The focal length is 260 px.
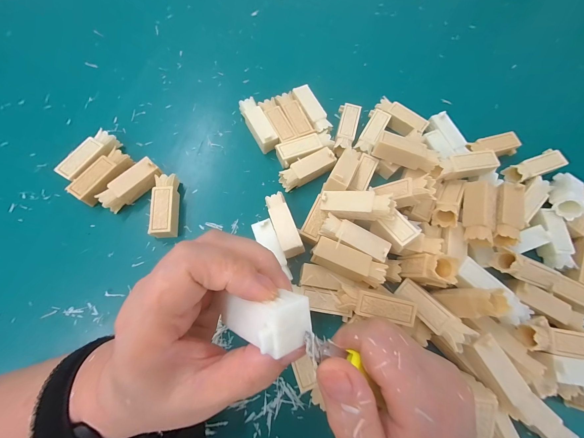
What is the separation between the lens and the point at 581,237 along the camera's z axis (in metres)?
0.258

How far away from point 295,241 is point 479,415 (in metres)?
0.185

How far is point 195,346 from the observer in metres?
0.113

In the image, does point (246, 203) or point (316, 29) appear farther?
point (316, 29)

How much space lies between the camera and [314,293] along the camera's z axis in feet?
0.737

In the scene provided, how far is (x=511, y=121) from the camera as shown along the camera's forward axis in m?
0.323

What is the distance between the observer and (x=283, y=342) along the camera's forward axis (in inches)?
3.87

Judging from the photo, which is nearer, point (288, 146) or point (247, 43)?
point (288, 146)

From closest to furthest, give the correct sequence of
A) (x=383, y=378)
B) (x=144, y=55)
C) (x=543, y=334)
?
(x=383, y=378) < (x=543, y=334) < (x=144, y=55)

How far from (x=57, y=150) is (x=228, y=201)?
19.7 cm

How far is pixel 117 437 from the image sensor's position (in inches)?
5.25

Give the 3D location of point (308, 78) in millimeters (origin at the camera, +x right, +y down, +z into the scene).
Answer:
(21, -184, 335)

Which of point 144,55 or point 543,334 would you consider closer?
point 543,334

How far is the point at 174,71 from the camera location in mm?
321

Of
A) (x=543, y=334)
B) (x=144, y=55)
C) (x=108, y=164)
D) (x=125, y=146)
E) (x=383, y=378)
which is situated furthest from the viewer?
(x=144, y=55)

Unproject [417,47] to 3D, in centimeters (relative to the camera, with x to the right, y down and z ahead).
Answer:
(17.5, -23.8, 35.7)

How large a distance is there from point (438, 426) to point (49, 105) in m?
0.447

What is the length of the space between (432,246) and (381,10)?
0.368 meters

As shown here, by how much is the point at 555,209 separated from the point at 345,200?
219 millimetres

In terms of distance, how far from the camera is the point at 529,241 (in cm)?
25.2

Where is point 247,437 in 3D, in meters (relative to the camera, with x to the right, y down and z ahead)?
(-0.035, 0.174, 0.202)

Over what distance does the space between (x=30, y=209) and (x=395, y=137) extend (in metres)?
0.372

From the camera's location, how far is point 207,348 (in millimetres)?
118
